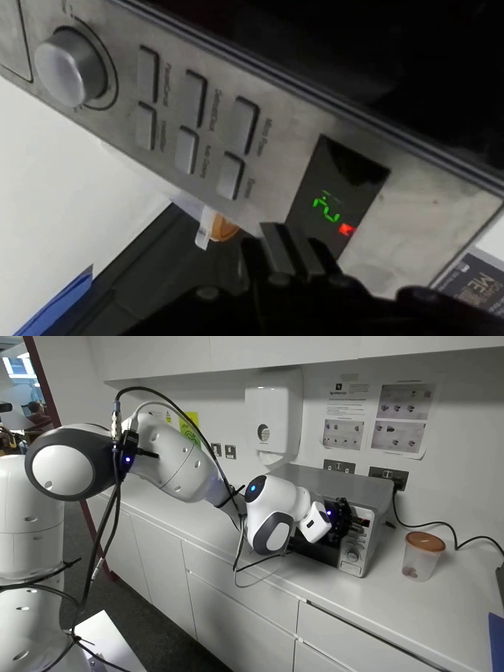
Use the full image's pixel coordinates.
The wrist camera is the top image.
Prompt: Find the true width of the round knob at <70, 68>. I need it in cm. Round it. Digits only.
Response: 3

